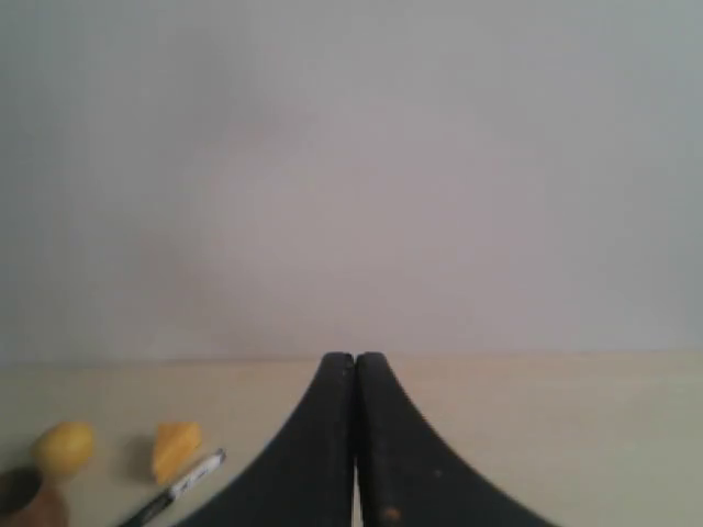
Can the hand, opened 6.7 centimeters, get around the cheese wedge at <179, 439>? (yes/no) yes
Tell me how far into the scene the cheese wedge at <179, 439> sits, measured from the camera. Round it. 0.62 meters
